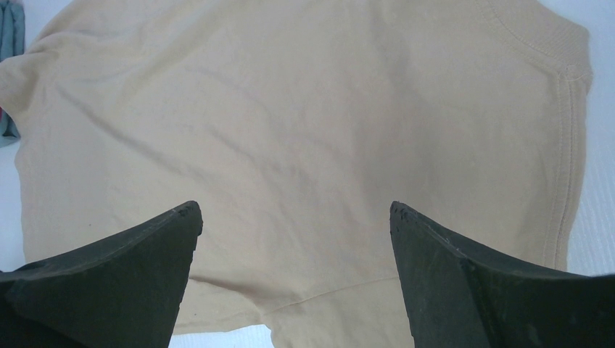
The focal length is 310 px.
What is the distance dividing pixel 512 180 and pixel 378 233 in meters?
0.103

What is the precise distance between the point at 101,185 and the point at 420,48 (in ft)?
1.300

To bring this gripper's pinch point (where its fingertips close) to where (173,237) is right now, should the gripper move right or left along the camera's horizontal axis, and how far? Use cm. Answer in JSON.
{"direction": "left", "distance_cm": 4.4}

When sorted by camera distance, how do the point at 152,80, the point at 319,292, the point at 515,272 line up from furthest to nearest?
the point at 152,80, the point at 319,292, the point at 515,272

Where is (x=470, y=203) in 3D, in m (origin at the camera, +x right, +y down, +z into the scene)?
(0.122, 0.023, 0.227)

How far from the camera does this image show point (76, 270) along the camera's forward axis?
0.070m

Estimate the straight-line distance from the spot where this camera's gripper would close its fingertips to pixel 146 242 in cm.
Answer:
6.7

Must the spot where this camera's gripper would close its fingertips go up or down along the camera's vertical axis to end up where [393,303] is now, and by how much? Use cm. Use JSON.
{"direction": "down", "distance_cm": 8.5}

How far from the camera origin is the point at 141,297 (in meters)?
0.096

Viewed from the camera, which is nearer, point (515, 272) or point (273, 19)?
point (515, 272)

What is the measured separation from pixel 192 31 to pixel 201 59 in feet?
0.125

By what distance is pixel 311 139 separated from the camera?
0.921 feet

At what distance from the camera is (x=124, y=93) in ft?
1.264

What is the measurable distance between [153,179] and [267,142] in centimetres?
15.4

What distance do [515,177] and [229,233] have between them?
0.812 ft

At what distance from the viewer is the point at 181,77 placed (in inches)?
13.73

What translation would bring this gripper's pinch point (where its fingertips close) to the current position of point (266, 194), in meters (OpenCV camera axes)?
(-0.030, 0.003, 0.146)

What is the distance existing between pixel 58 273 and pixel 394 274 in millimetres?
226

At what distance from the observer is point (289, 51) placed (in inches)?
11.67

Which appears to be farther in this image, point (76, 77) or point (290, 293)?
point (76, 77)

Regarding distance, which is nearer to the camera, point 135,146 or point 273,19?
point 273,19

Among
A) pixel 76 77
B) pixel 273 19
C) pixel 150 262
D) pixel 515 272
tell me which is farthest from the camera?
pixel 76 77

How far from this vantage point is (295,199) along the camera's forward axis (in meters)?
0.283

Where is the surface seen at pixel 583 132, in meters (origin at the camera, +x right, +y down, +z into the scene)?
(0.185, -0.027, 0.204)

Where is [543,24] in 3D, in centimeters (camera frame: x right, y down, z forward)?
(16.9, -10.5, 21.7)

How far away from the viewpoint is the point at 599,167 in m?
0.200

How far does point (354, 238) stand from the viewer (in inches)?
10.22
